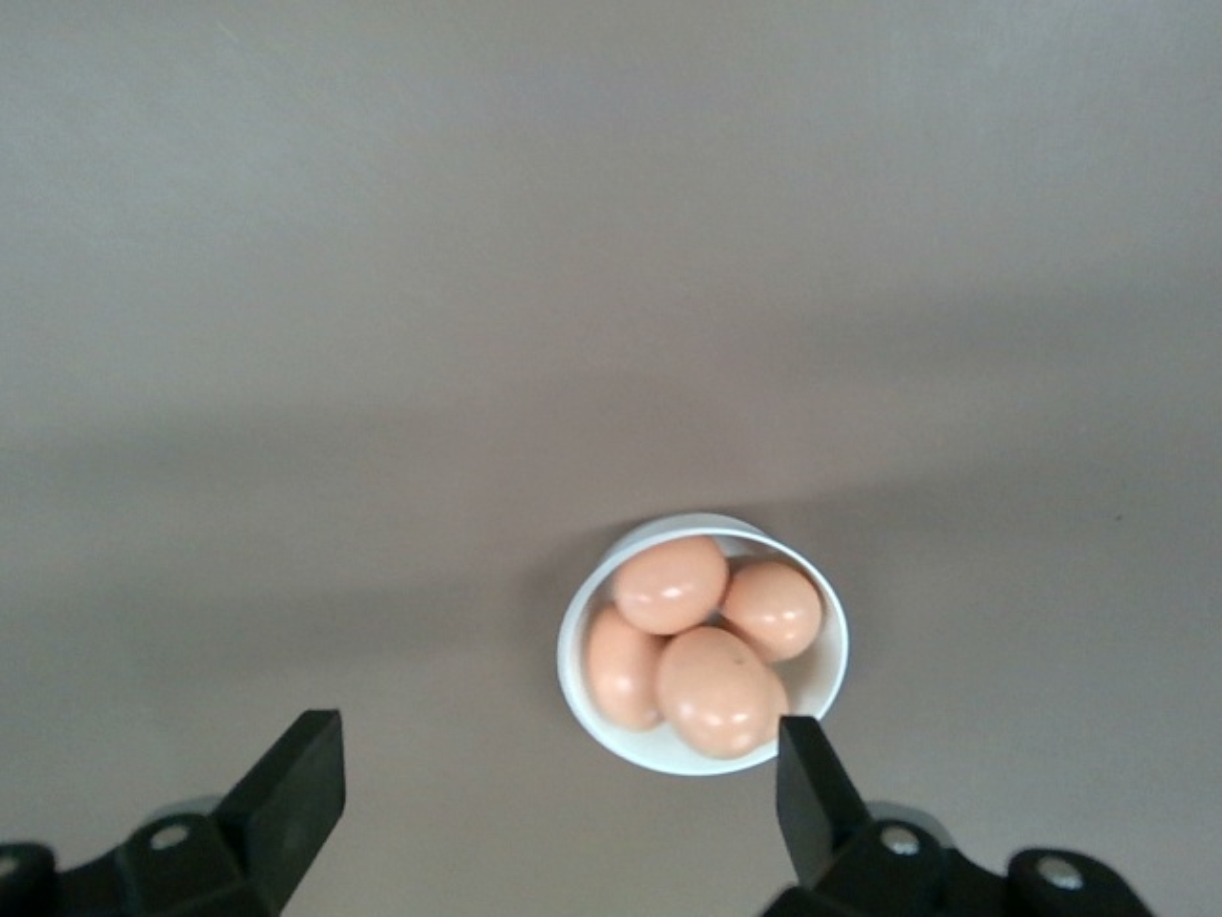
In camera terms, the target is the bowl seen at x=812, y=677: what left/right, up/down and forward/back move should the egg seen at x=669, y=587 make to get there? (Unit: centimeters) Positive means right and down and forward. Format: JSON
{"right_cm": 6.7, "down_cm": 4.6, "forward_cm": 3.0}
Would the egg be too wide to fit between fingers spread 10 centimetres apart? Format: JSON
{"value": false}
